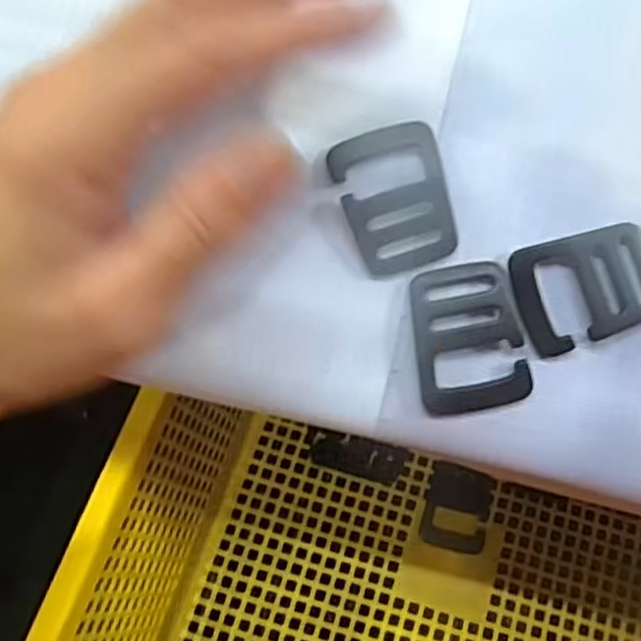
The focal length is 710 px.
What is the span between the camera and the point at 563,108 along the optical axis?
0.206 metres

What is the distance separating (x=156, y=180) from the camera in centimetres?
15.6

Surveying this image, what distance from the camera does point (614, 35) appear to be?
20.3 cm

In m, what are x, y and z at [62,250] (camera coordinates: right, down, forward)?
(-0.055, -0.016, 0.161)

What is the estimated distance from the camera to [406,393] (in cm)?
21.5

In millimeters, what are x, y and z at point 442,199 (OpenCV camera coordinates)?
(37, -37, 209)

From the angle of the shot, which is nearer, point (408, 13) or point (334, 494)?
point (408, 13)

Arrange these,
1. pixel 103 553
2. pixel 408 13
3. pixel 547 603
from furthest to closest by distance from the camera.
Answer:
1. pixel 547 603
2. pixel 103 553
3. pixel 408 13

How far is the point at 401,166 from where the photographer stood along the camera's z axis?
210 mm

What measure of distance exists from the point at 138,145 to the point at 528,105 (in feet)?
0.389

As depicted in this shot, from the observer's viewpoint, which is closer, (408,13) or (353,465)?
(408,13)

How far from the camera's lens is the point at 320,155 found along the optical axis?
0.692 feet

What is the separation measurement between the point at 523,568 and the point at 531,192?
0.769 ft

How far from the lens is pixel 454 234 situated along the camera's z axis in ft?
0.690

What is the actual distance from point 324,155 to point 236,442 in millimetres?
215

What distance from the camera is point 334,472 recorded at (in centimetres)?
38.7

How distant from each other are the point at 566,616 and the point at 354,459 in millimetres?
133

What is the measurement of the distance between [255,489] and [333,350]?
7.47 inches

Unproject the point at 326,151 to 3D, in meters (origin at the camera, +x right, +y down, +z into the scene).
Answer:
(0.002, -0.051, 0.211)

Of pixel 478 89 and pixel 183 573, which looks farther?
pixel 183 573

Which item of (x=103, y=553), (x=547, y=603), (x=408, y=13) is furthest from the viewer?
(x=547, y=603)

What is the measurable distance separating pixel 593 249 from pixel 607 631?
24.6 cm

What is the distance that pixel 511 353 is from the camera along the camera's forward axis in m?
0.211
